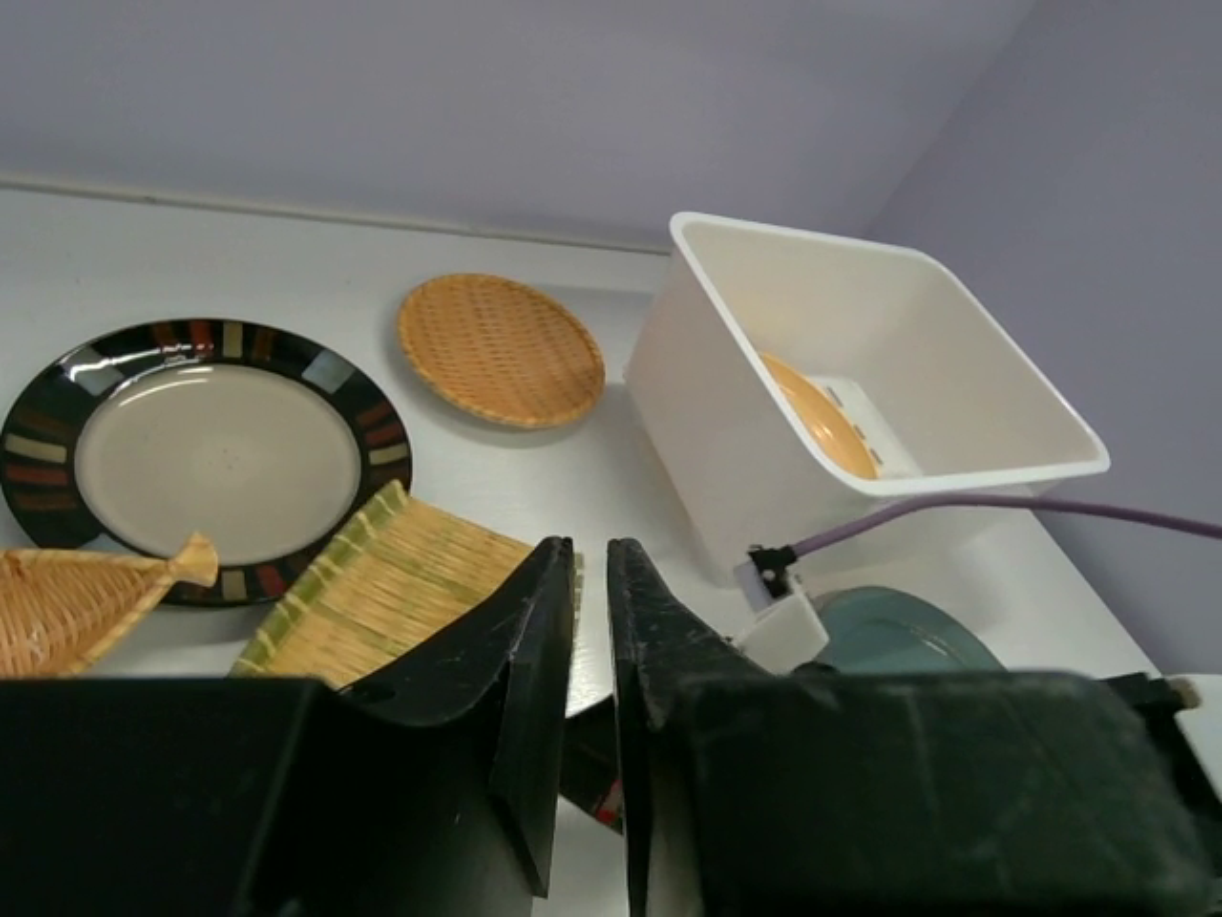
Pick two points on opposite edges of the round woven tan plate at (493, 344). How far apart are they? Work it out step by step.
Real span ≈ 17.4 cm
Opposite edges: (404, 307), (601, 394)
Apparent span = √((601 - 404)² + (394 - 307)²) = 215 px
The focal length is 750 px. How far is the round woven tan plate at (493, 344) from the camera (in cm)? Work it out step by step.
Depth = focal length · real span / apparent span = 750 · 17.4 / 215 = 60.7 cm
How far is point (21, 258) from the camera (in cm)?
50.4
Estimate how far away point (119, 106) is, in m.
0.549
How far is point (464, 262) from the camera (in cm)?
69.8
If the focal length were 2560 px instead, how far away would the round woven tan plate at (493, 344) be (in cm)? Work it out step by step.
Depth = focal length · real span / apparent span = 2560 · 17.4 / 215 = 207.2 cm
